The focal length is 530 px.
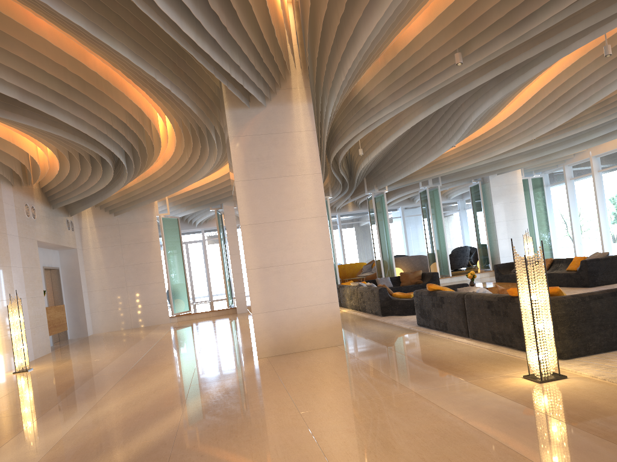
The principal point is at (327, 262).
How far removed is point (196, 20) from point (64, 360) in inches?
303

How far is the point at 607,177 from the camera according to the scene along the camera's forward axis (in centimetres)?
1683

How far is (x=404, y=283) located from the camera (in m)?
14.8

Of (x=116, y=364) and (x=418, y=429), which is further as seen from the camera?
(x=116, y=364)

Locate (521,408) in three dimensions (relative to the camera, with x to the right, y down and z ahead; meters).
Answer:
(1.36, 1.03, 3.75)

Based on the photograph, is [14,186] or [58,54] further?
[14,186]

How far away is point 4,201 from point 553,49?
403 inches

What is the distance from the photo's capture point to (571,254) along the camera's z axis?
62.4 feet

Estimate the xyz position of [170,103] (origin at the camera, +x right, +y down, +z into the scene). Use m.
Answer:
(-2.27, -2.31, 7.78)

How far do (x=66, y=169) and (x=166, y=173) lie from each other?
7.32 ft

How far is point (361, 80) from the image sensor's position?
857 cm

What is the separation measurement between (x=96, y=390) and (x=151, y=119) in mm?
4544

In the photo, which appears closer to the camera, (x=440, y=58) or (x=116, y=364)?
(x=440, y=58)

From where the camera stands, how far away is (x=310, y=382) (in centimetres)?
547

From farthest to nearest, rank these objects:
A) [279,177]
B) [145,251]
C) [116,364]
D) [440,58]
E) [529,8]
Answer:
[145,251]
[116,364]
[279,177]
[440,58]
[529,8]

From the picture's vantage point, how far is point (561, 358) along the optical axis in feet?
16.2

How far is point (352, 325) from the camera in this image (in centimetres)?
984

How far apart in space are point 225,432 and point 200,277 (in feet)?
67.7

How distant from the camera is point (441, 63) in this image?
23.8 ft

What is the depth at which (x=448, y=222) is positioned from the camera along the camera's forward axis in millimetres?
26562

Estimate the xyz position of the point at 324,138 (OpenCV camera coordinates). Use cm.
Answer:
(-5, -242, 1048)

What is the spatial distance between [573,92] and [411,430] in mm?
8611

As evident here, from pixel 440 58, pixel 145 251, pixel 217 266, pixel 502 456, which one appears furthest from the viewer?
pixel 217 266
